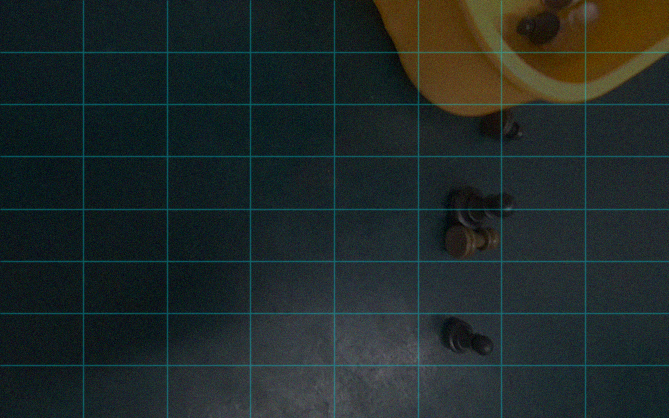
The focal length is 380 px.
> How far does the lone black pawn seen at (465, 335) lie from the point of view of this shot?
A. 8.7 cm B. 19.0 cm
B. 19.0 cm
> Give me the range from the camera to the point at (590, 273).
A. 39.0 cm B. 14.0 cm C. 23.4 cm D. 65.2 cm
C. 23.4 cm
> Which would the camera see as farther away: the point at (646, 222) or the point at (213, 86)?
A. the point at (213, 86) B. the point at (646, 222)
B. the point at (646, 222)
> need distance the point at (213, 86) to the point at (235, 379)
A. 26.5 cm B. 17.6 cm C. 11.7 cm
C. 11.7 cm
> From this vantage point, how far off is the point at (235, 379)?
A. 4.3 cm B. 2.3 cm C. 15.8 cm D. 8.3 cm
C. 15.8 cm
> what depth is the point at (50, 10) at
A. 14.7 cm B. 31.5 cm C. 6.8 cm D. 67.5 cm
A. 14.7 cm
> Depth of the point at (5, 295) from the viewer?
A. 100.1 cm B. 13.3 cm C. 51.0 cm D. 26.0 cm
B. 13.3 cm
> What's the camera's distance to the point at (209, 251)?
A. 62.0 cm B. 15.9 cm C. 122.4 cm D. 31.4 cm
B. 15.9 cm
